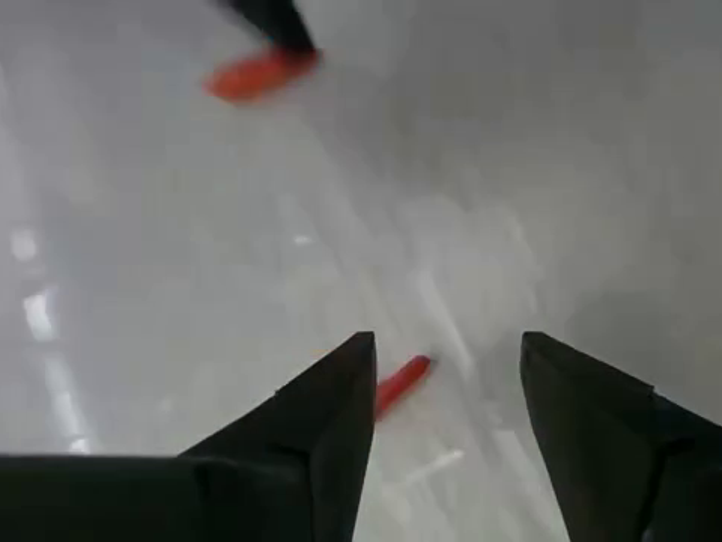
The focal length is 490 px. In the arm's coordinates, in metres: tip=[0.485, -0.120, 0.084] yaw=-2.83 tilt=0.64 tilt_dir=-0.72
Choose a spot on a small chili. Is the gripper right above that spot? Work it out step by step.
Small chili: at (402, 383)
Going straight down, the gripper lands at: (514, 364)
Gap right in the picture ≈ -0.043 m
Gap up in the picture ≈ -0.007 m
Picture right, in the arm's axes = (cos(yaw), sin(yaw)) = (cos(-2.83), sin(-2.83)) = (-0.952, -0.307)
Picture up, in the arm's axes = (-sin(yaw), cos(yaw)) = (0.307, -0.952)
Move = gap right · picture right + gap up · picture up = -0.043 · (-0.952, -0.307) + (-0.007) · (0.307, -0.952) = (0.039, 0.020) m
New position = tip + move = (0.485, -0.120) + (0.039, 0.020) = (0.524, -0.100) m
Distance to move = √(0.039² + 0.020²) = 0.044 m
Lined up (within 0.02 m)? 0.044 ≥ 0.02, so no
